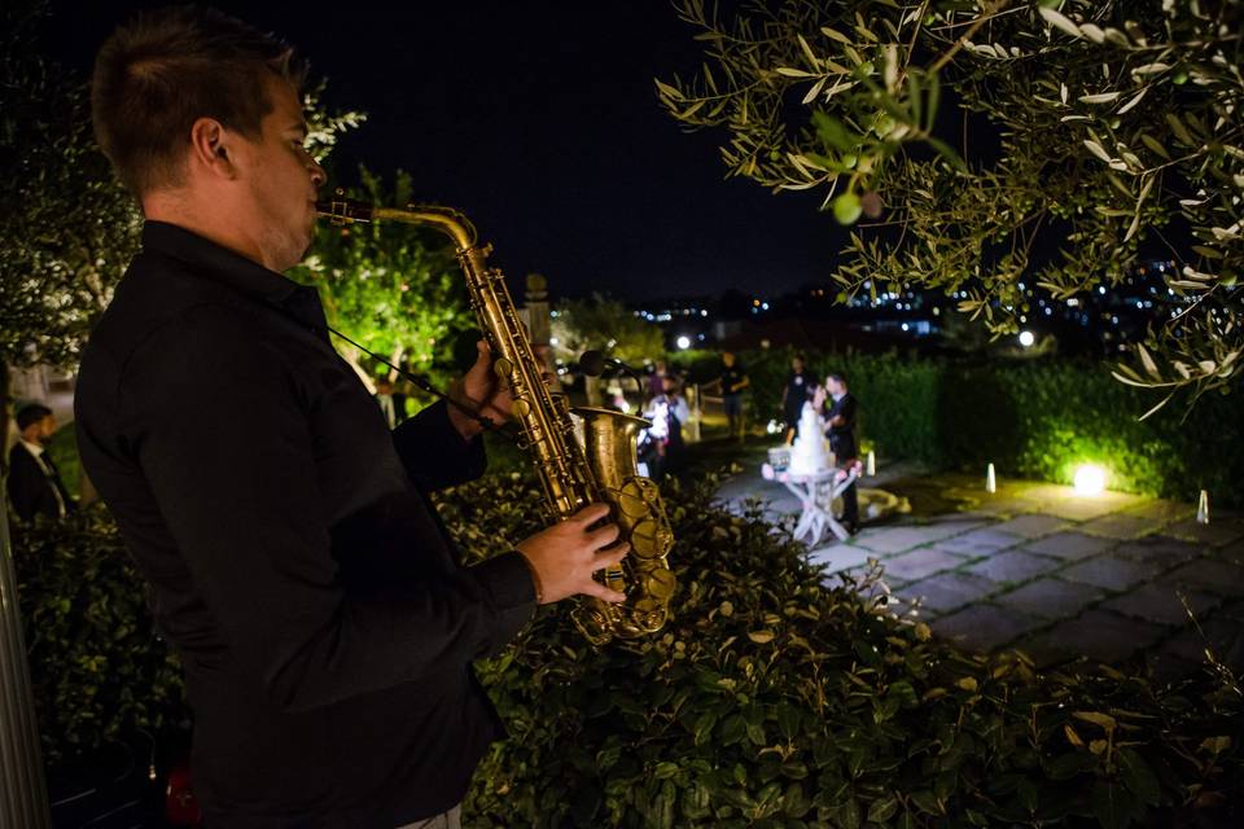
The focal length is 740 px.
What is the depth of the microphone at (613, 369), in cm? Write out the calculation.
Edge pixels: (578, 360), (641, 376)
Real size across the view ≈ 23.5 cm
Apparent size = √((641 - 578)² + (376 - 360)²) = 65 px
Distance = focal length × real size / apparent size = 740 × 23.5 / 65 = 267.5 cm
